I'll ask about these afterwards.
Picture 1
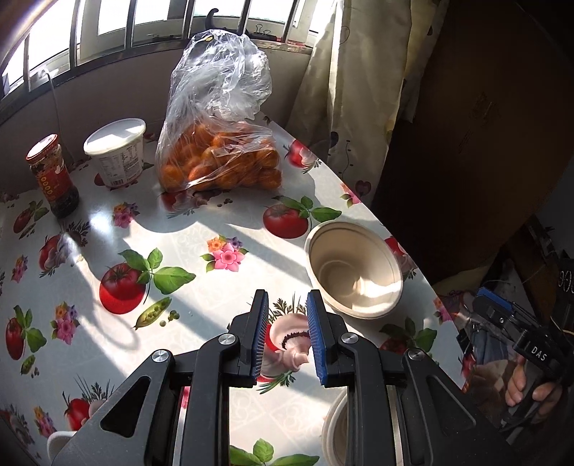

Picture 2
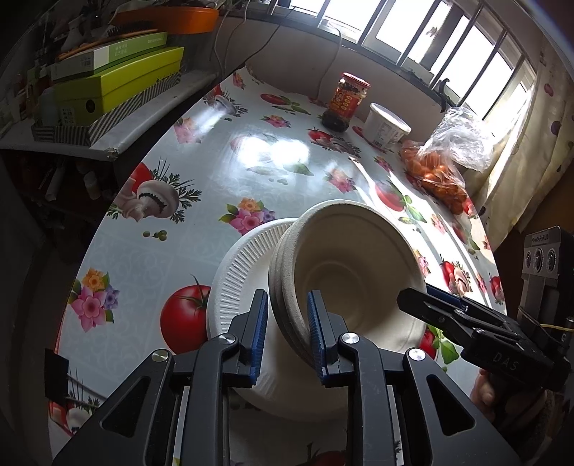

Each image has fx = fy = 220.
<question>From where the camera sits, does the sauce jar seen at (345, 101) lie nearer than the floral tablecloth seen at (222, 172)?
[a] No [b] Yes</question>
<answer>a</answer>
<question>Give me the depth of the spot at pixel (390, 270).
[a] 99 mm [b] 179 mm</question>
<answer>b</answer>
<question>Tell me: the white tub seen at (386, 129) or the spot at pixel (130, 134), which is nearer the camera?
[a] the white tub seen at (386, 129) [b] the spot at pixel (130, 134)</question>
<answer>b</answer>
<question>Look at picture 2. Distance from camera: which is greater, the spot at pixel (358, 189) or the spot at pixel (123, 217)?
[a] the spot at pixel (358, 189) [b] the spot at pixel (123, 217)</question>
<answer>a</answer>
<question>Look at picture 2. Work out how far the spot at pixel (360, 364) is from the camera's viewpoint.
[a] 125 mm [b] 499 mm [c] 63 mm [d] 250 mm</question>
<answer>c</answer>
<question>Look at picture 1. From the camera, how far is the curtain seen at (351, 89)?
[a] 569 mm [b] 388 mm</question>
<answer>b</answer>
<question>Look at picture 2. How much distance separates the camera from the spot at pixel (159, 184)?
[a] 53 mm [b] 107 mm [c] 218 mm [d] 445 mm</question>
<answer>c</answer>
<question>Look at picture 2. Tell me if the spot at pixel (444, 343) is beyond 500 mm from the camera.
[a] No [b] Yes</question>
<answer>a</answer>
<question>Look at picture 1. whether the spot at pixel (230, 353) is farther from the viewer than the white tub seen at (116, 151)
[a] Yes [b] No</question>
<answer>b</answer>
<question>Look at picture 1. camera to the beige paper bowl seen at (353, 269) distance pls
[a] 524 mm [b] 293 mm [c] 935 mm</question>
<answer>b</answer>
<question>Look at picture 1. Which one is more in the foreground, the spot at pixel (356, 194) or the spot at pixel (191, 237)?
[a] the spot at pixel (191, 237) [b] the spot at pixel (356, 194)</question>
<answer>a</answer>
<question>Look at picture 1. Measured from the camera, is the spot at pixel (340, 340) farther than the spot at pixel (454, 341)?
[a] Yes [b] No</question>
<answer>b</answer>
